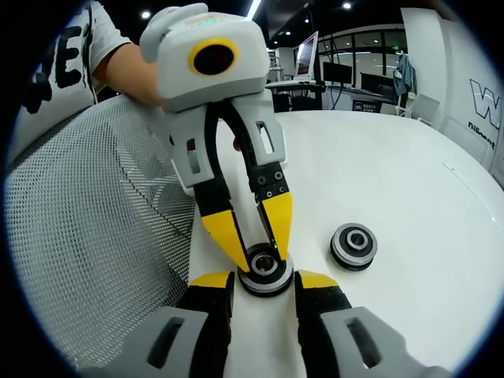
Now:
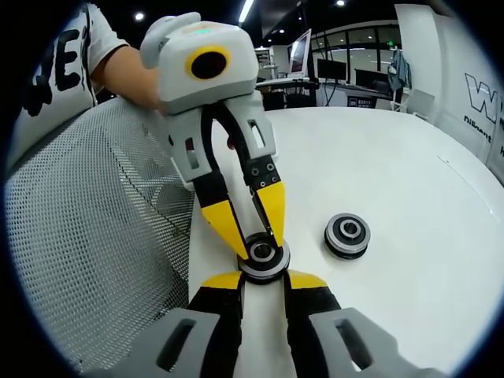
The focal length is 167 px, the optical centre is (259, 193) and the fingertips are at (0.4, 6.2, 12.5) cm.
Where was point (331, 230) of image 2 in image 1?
[338, 240]
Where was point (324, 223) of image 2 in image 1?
[330, 232]
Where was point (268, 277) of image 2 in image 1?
[269, 291]
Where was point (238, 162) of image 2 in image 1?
[243, 166]
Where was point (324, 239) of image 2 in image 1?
[330, 249]
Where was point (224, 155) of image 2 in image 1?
[229, 158]
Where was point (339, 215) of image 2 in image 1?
[346, 225]
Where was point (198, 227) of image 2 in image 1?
[199, 234]
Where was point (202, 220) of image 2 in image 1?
[203, 230]
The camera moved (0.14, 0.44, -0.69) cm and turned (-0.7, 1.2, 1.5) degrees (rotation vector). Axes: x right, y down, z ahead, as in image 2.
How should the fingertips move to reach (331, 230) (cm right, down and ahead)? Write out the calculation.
Match in image 1: (338, 240)
Lens distortion: too large to triangulate
Depth by eye ≈ 13.1 cm
Right of the camera ≈ 6.2 cm
Down from the camera ≈ 3.1 cm
From the fingertips = (right, down, depth) - fingertips = (6.2, 3.1, 13.1) - (0.4, 6.2, 12.5) = (5.8, -3.1, 0.6) cm
Between the fingers? no
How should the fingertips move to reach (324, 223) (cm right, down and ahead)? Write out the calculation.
Match in image 1: (330, 232)
Lens distortion: small
With the camera's turn undone = (330, 232) rotated by (0.7, -1.2, -1.5) degrees = (327, 228)
Disparity in y = 228 - 223 = 5 px, too small to triangulate
Depth by eye ≈ 16.0 cm
Right of the camera ≈ 6.6 cm
Down from the camera ≈ 3.0 cm
From the fingertips = (right, down, depth) - fingertips = (6.6, 3.0, 16.0) - (0.4, 6.2, 12.5) = (6.2, -3.2, 3.5) cm
Between the fingers? no
